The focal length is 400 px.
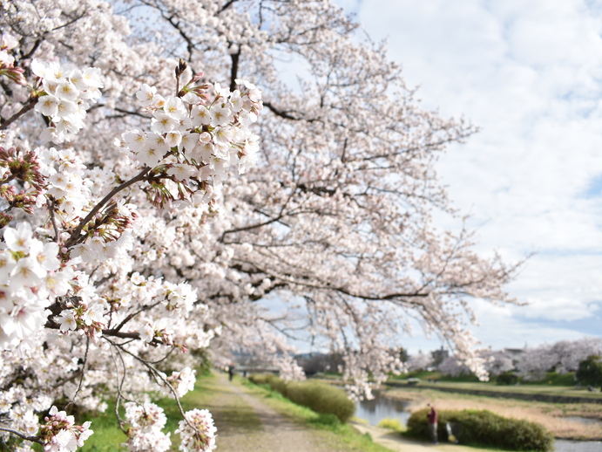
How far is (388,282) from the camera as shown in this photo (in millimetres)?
10453

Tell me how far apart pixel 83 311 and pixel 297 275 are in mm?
7327

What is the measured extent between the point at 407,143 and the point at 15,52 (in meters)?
7.45

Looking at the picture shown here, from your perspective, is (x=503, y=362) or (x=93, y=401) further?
(x=503, y=362)

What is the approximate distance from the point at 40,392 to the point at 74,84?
500 cm

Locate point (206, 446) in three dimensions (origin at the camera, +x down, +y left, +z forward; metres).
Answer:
(1.38, 0.59, 2.51)

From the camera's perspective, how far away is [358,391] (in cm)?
1119

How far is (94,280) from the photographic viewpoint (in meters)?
3.43

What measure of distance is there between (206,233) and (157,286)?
2.45 m

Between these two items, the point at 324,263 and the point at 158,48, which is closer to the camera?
the point at 158,48

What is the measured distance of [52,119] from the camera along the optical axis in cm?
166

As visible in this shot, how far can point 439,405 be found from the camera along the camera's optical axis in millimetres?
20407

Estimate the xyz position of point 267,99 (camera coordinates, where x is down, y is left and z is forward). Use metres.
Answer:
(-2.93, 0.79, 9.37)

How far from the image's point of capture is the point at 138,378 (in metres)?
7.48

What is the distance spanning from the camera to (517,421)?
1510 centimetres

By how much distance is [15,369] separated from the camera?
5.05 metres

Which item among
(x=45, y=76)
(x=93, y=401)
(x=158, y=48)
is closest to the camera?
(x=45, y=76)

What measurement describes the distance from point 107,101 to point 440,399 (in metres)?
29.9

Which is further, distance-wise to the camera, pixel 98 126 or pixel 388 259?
pixel 388 259

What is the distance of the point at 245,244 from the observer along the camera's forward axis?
7031 mm

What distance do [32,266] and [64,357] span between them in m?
5.06

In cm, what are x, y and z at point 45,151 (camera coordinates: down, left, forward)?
(-38, 131, 205)

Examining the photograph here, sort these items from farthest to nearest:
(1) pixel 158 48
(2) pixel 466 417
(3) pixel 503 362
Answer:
(3) pixel 503 362 → (2) pixel 466 417 → (1) pixel 158 48
